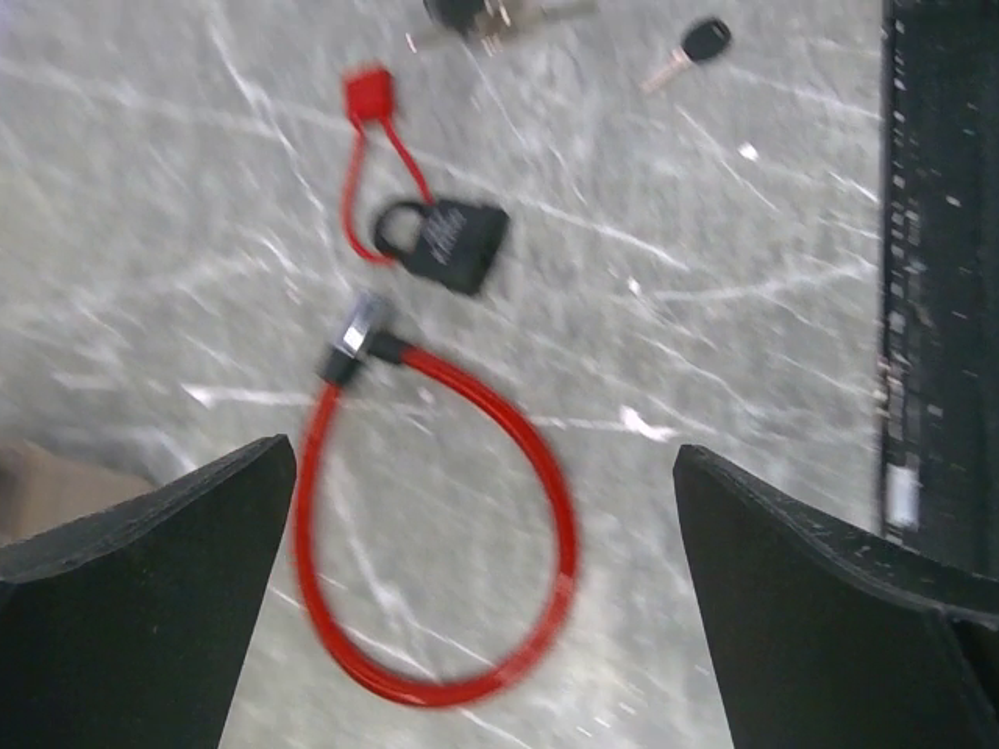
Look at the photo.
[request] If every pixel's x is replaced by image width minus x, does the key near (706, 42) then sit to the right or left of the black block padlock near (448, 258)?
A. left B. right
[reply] A
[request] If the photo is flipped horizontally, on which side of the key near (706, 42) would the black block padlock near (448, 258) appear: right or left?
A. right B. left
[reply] A
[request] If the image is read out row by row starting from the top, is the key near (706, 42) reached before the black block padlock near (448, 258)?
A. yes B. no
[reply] A
